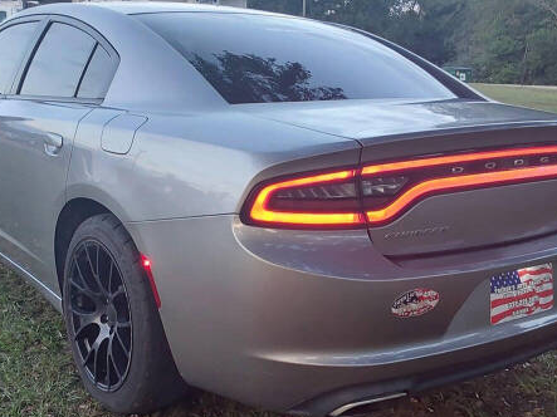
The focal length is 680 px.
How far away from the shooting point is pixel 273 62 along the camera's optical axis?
8.79ft

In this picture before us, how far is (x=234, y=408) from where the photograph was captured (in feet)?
8.29

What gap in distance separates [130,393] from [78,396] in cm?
41

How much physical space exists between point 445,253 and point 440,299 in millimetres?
141

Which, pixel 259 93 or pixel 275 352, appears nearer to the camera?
pixel 275 352

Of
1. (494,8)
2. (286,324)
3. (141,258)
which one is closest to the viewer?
(286,324)

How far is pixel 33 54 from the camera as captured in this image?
10.8ft

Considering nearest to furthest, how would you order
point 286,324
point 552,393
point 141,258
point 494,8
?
point 286,324
point 141,258
point 552,393
point 494,8

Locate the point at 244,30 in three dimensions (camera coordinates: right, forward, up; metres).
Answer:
(-0.14, 2.89, 0.76)

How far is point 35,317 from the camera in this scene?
331 centimetres

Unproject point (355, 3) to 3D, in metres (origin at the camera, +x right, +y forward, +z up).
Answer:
(7.37, 65.56, 19.78)

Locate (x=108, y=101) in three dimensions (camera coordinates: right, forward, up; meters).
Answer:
(-0.65, 2.60, 0.41)

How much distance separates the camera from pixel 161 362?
2231mm

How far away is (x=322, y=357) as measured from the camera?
1.88 meters

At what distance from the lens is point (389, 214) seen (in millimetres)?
1903

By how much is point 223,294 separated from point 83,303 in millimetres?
920

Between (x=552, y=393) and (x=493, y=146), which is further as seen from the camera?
(x=552, y=393)

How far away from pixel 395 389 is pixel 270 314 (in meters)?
0.43

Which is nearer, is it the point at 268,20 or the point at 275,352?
the point at 275,352

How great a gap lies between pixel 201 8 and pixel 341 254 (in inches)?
70.4

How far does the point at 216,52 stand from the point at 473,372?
148 centimetres

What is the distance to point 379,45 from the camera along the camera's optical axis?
3328mm

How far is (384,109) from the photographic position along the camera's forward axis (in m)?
2.33
